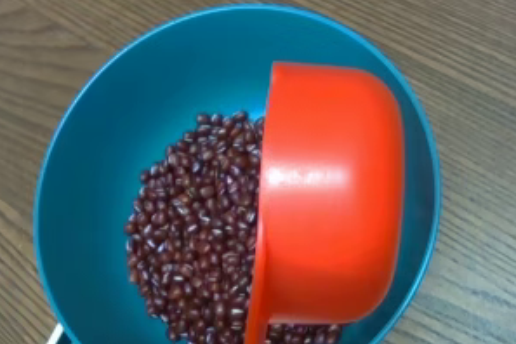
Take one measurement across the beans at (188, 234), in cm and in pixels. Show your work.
Physical size ≈ 11.5 cm
Endpoints: (181, 339), (198, 114)
Size in the image = sqrt((198 - 181)^2 + (339 - 114)^2) = 226 px
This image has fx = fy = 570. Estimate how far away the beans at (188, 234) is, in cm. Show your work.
Depth = focal length * physical size / size in the image = 570 * 11.5 / 226 = 29.0 cm
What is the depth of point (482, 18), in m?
0.324
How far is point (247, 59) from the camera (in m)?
0.265
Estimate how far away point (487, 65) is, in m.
0.318
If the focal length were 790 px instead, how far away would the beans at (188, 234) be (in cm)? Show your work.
Depth = focal length * physical size / size in the image = 790 * 11.5 / 226 = 40.2 cm
